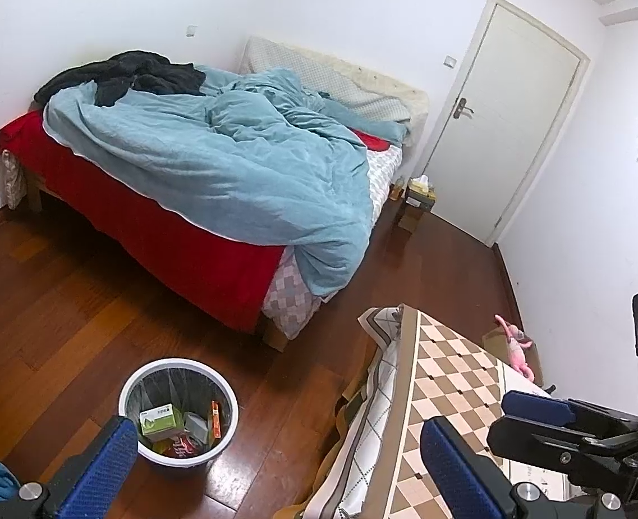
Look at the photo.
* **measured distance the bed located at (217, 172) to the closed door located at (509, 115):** 253 centimeters
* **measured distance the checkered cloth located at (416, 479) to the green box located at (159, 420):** 55 centimeters
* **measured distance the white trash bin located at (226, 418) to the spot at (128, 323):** 58 centimeters
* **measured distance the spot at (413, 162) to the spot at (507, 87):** 108 centimeters
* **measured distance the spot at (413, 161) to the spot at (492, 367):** 227 centimeters
